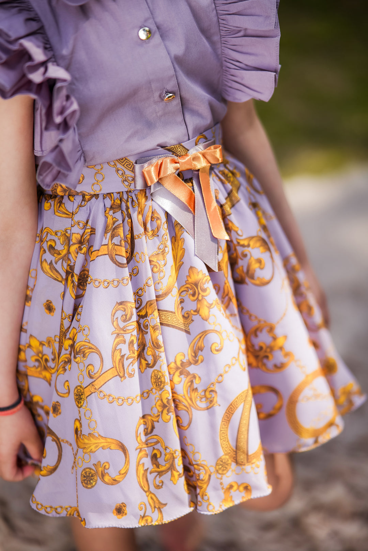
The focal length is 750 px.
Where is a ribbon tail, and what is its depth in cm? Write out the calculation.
Position in the image: (203, 229)
Endpoints: (193, 171), (214, 271)
Size in the image = sqrt((214 - 193)^2 + (271 - 171)^2) = 102 px
Physical size: about 11.1 cm
Distance from the camera = focal length * physical size / size in the image = 750 * 11.1 / 102 = 81.6 cm
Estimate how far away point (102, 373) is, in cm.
78.3
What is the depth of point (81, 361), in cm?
78.5
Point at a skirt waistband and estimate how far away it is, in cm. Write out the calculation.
Position in the image: (124, 168)
Endpoints: (45, 192), (219, 132)
Size in the image = sqrt((219 - 45)^2 + (192 - 132)^2) = 184 px
Physical size: about 19.2 cm
Distance from the camera = focal length * physical size / size in the image = 750 * 19.2 / 184 = 78.3 cm
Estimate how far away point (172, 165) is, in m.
0.791
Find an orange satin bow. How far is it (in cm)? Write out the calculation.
Position in the image: (185, 192)
Endpoints: (168, 157), (228, 237)
Size in the image = sqrt((228 - 168)^2 + (237 - 157)^2) = 100 px
Physical size: about 10.8 cm
Distance from the camera = focal length * physical size / size in the image = 750 * 10.8 / 100 = 81.0 cm
